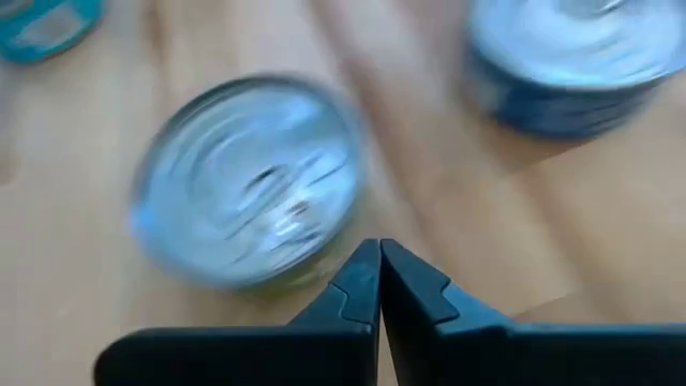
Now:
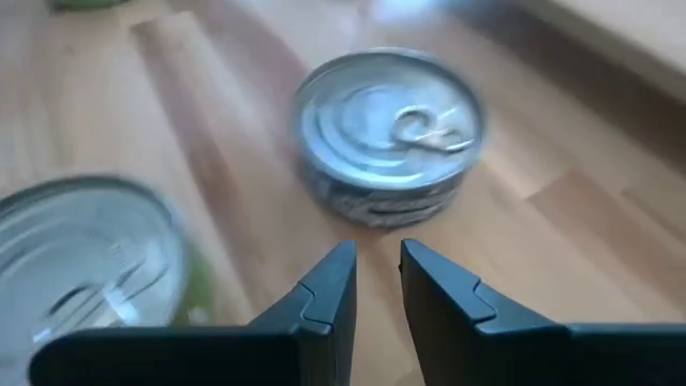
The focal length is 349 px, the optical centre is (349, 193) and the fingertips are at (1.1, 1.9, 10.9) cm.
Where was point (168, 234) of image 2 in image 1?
[341, 131]
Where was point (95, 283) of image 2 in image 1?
[282, 168]
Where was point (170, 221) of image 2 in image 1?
[342, 120]
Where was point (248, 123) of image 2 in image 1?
[393, 38]
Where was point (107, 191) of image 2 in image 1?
[283, 90]
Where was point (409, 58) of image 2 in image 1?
out of view
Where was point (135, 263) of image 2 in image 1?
[314, 154]
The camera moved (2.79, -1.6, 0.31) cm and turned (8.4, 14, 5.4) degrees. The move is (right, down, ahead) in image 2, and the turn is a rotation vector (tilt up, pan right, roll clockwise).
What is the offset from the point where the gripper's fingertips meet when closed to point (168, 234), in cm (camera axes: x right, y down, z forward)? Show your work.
Same point in image 1: (341, 131)
Lens distortion: small
Without the rotation = (341, 131) rotated by (-8.4, -14, -5.4) degrees = (251, 187)
Parallax in x = 251 - 168 = 83 px
Pixels from centre = 251 - 349 = -98 px
Depth = (focal length * move right - pixels from centre * move ahead) / parallax = (349 * 2.79 - (-98) * 0.31) / 83 = (973.71 - (-30.38)) / 83 = 1004.09 / 83 = 12.1 cm
Right of the camera = (x - centre x) * depth / focal length = (168 - 349) * 12.1 / 349 = -6.3 cm
Down from the camera = (y - centre y) * depth / focal length = (234 - 193) * 12.1 / 349 = 1.4 cm
Offset = (right, down, depth) - fingertips = (-6.3, 1.4, 12.1) - (1.1, 1.9, 10.9) = (-7.4, -0.5, 1.2) cm
If I closed now, would that point be between the fingertips? no
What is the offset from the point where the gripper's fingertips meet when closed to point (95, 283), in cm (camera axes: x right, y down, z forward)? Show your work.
Same point in image 1: (282, 168)
Lens distortion: small
Without the rotation = (282, 168) rotated by (-8.4, -14, -5.4) degrees = (187, 231)
Parallax in x = 187 - 95 = 92 px
Pixels from centre = 187 - 349 = -162 px
Depth = (focal length * move right - pixels from centre * move ahead) / parallax = (349 * 2.79 - (-162) * 0.31) / 92 = (973.71 - (-50.22)) / 92 = 1023.93 / 92 = 11.1 cm
Right of the camera = (x - centre x) * depth / focal length = (95 - 349) * 11.1 / 349 = -8.1 cm
Down from the camera = (y - centre y) * depth / focal length = (283 - 193) * 11.1 / 349 = 2.9 cm
Offset = (right, down, depth) - fingertips = (-8.1, 2.9, 11.1) - (1.1, 1.9, 10.9) = (-9.2, 1.0, 0.2) cm
If I closed now, would that point be between the fingertips? no
